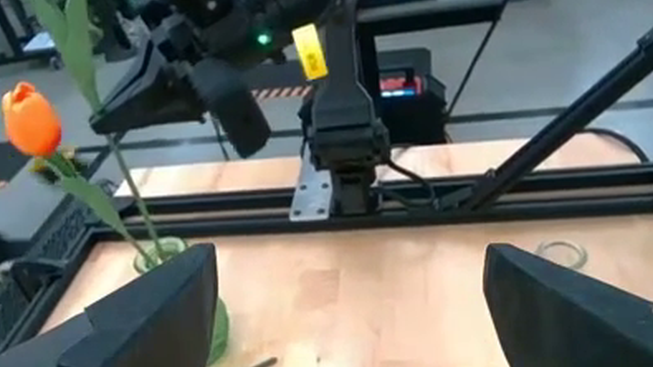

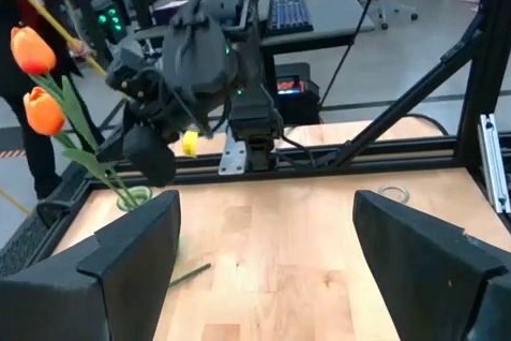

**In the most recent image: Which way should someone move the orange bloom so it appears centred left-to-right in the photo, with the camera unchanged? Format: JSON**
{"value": "right"}

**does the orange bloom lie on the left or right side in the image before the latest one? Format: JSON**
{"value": "left"}

